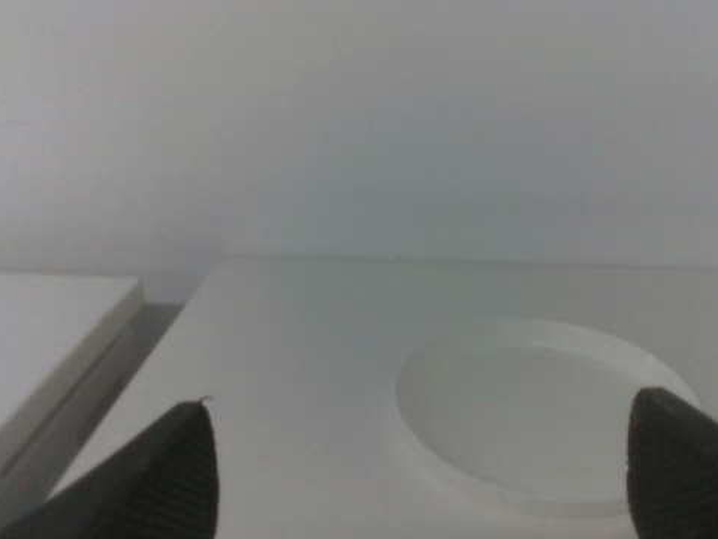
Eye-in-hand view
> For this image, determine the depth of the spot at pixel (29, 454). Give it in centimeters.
Close to 45.1 centimeters.
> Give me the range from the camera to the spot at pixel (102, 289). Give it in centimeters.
Depth: 59.5 centimeters.
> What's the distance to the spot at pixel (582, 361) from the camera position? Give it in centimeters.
Looks like 47.1 centimeters.
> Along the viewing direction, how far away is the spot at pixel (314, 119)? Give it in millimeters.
I'd estimate 595 millimeters.
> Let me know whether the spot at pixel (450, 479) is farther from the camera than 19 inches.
Nope.
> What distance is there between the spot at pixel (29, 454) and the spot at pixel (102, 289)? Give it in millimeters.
I'd say 176 millimeters.
